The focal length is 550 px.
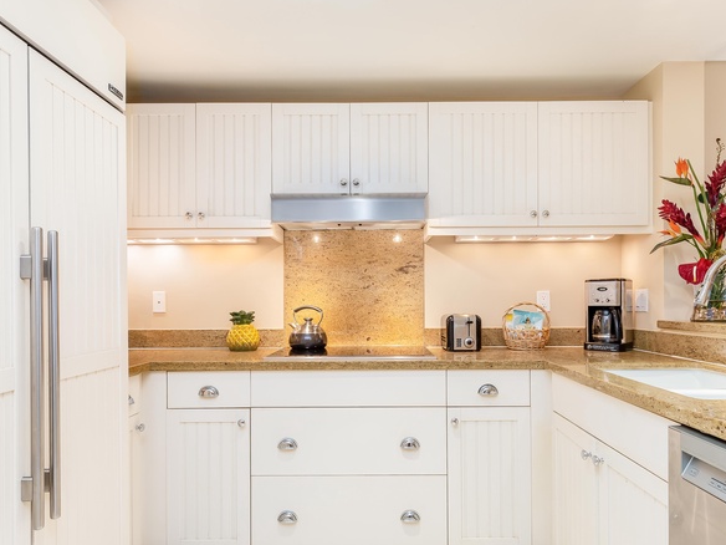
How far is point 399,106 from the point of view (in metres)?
2.72

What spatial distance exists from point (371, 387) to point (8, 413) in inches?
54.5

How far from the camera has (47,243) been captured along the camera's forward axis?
1.43 m

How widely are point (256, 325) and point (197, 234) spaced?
2.00 ft

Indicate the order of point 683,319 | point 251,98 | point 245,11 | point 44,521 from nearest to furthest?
point 44,521 → point 245,11 → point 683,319 → point 251,98

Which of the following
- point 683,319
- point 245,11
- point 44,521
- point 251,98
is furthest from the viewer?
point 251,98

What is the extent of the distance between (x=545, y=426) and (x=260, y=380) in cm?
125

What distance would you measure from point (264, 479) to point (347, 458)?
0.37 meters

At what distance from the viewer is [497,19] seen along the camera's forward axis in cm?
217

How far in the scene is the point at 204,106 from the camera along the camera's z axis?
2.73 meters

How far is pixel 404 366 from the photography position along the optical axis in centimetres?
236

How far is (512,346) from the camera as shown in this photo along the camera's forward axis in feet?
9.35

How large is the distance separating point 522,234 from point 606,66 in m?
0.86

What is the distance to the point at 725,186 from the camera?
263 centimetres

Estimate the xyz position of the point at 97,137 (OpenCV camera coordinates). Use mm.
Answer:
(-829, -418, 1765)

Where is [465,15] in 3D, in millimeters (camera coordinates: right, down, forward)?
(392, -973, 2141)

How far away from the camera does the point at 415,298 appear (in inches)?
119

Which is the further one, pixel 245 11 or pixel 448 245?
pixel 448 245

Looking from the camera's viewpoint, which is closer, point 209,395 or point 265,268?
point 209,395

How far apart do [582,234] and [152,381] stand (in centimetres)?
214

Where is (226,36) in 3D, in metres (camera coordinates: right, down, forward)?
(-0.55, -0.95, 2.30)

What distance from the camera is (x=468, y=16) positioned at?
2.15 m

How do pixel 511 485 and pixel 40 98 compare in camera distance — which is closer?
pixel 40 98
